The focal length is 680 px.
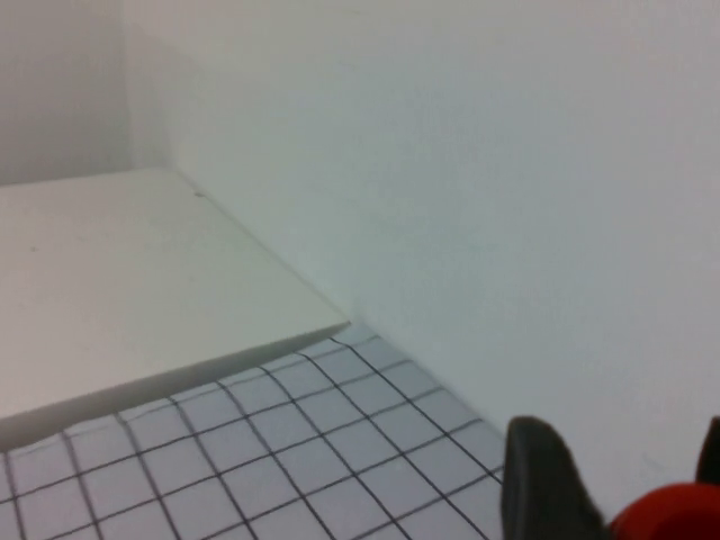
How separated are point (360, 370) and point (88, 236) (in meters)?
0.447

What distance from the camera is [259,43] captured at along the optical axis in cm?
70.4

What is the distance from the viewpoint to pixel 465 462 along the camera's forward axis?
0.487m

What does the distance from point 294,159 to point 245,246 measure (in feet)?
0.597

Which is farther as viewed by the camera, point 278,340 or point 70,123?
point 70,123

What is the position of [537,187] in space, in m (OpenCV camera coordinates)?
(0.112, -0.055, 0.410)

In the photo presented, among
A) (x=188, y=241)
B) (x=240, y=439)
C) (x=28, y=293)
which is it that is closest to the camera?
(x=240, y=439)

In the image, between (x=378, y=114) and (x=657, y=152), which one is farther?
(x=378, y=114)

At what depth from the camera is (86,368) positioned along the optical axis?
596mm

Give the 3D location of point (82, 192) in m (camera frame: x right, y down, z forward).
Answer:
(-0.390, -0.125, 0.994)

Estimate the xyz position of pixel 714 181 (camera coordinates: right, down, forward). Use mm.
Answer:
(168, -45, 316)

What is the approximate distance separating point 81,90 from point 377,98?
0.761 m

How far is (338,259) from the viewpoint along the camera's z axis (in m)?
0.647

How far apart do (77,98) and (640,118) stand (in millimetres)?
1004

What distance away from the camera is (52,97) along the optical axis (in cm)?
110.7

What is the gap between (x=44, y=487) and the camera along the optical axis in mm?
458

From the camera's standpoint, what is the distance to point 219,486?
46.1 centimetres

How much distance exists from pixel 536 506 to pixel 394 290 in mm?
487

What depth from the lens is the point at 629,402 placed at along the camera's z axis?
0.381 m

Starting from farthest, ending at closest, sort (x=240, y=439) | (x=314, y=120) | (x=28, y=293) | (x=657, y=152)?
1. (x=28, y=293)
2. (x=314, y=120)
3. (x=240, y=439)
4. (x=657, y=152)

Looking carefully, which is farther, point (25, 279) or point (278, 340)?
point (25, 279)

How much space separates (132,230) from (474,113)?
0.563 m

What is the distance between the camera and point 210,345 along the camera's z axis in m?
0.633
